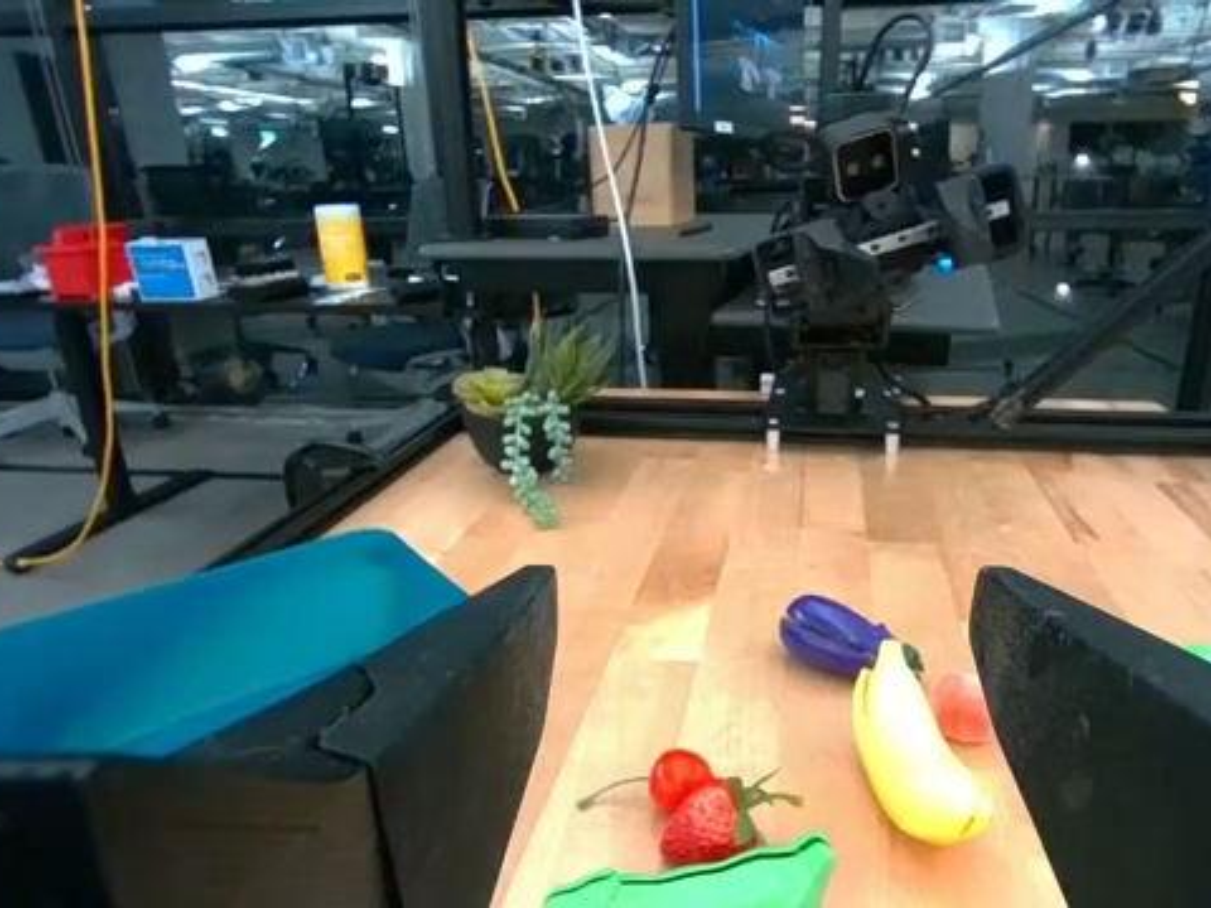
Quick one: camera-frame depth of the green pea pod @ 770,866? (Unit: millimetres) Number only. 259
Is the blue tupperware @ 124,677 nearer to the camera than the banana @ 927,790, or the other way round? banana
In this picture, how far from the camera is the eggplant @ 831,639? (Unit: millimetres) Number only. 401
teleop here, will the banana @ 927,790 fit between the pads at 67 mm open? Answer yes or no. Yes.
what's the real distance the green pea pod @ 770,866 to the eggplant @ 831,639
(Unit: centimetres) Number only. 15.4
